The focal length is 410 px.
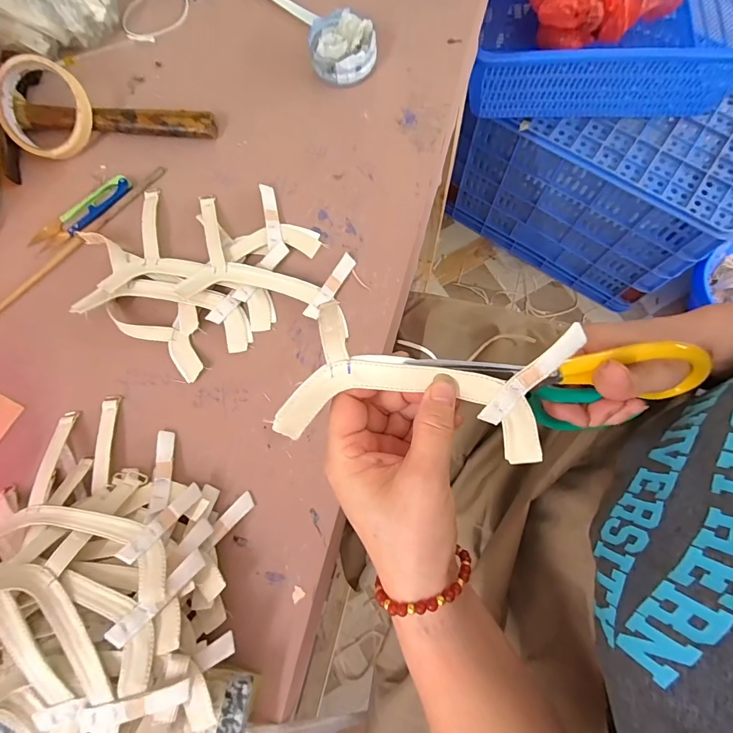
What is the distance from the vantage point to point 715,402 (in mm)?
249

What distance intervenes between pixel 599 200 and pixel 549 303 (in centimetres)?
31.3

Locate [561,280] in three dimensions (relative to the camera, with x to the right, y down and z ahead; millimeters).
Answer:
(526, -231, 1096)

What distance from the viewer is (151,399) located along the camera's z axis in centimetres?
37.7

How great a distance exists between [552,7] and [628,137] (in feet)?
0.887

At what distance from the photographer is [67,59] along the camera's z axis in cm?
45.9

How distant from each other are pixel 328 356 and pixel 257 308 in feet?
0.583

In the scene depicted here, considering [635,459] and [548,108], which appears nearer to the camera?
[635,459]

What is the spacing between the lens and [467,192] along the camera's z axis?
3.450 ft

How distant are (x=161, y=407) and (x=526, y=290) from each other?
997mm

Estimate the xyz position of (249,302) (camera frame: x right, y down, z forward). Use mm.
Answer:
(-111, -60, 385)

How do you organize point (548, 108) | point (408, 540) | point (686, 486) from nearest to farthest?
point (408, 540), point (686, 486), point (548, 108)

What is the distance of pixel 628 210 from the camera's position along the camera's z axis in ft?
2.656

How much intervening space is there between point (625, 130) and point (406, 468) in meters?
0.904

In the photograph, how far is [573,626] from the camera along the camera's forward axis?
0.303 metres

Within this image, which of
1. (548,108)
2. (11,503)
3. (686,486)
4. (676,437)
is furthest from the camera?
(548,108)

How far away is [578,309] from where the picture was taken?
108.9 centimetres

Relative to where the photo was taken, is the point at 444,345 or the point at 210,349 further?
the point at 444,345

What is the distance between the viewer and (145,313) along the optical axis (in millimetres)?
386

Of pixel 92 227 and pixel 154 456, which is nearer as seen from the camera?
pixel 154 456

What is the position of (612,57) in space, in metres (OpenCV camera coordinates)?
(0.379, -0.477, 0.626)

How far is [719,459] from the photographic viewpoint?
8.72 inches

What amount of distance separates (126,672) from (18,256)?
399mm
